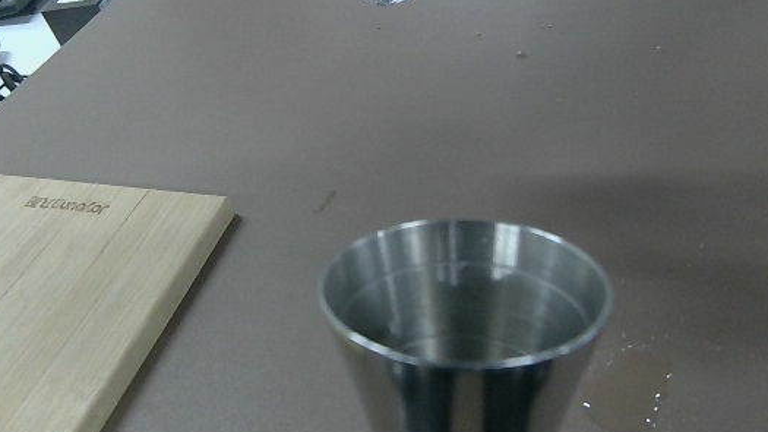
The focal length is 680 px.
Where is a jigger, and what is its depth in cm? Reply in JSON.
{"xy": [467, 321], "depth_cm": 13.7}
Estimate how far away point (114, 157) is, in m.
0.54
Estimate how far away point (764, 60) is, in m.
0.49
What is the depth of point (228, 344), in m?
0.38
